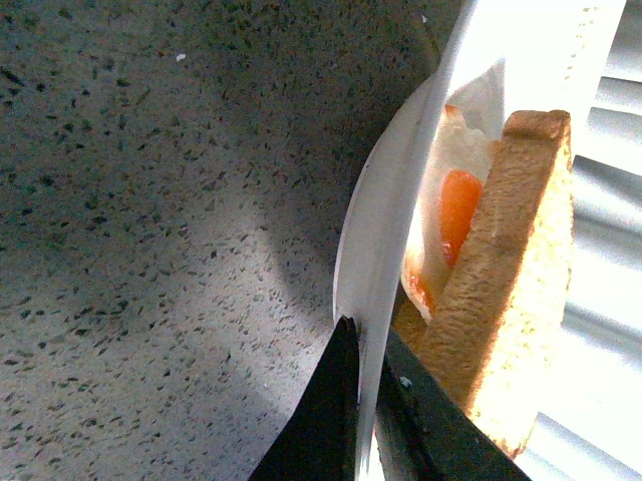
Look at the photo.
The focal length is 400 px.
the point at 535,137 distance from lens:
5.2 in
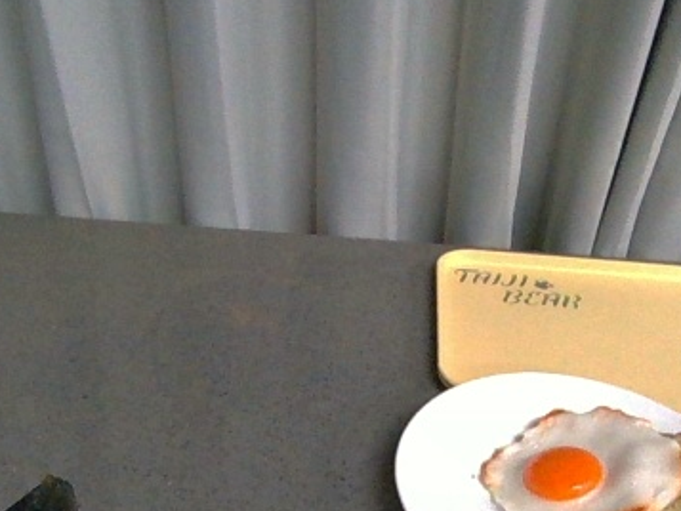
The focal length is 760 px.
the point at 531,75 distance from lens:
26.5 in
